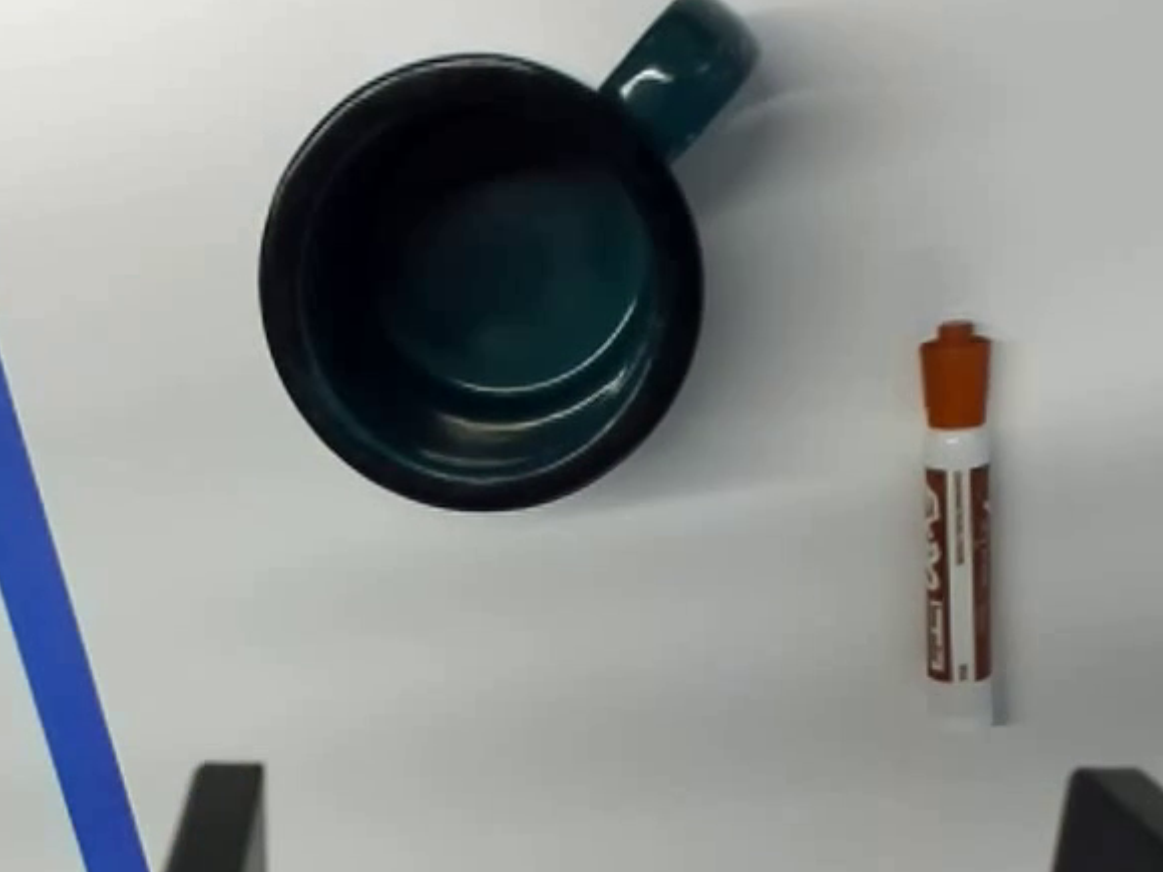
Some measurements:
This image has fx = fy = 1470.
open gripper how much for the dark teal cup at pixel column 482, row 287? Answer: I'd estimate 10.0 centimeters.
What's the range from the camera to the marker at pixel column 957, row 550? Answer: That's 42.3 centimeters.
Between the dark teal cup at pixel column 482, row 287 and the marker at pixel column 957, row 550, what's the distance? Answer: My estimate is 15.6 centimeters.
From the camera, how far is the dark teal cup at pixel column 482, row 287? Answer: Around 42.2 centimeters.
